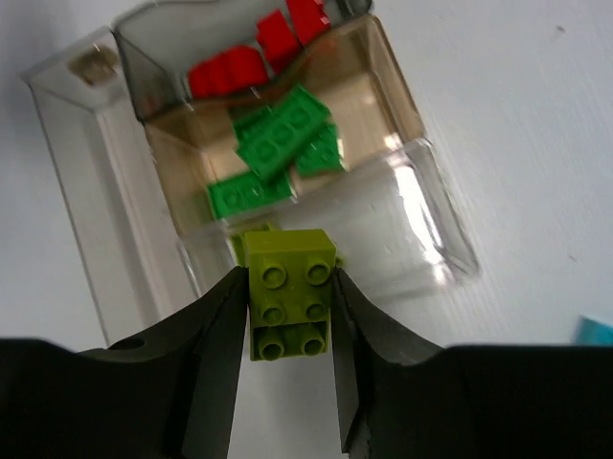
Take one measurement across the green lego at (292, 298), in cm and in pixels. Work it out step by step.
True span ≈ 4.9 cm
Endpoints: (289, 230), (296, 355)
Apparent span = √((296 − 289)² + (355 − 230)²) = 125 px
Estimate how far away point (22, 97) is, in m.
0.348
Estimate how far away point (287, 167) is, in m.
0.269
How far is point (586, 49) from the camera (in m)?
0.244
